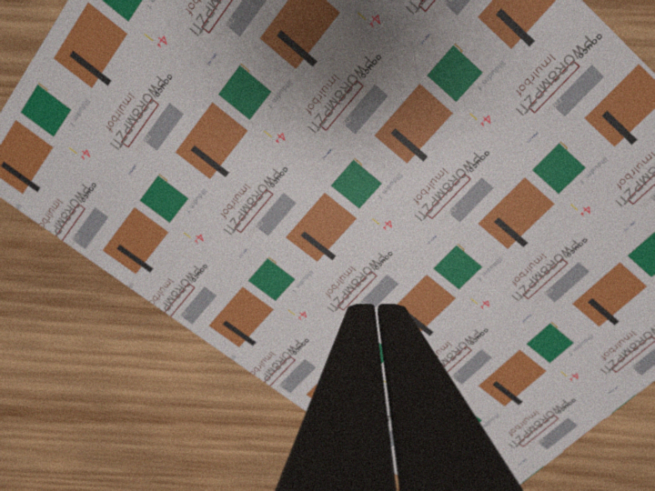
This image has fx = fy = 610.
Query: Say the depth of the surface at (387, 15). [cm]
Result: 22.7
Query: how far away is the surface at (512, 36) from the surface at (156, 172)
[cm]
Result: 15.1
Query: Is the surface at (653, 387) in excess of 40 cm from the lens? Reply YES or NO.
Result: NO.
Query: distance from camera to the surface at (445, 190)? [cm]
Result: 25.2
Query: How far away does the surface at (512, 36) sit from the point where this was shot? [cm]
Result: 22.8
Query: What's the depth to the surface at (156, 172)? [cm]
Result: 25.5
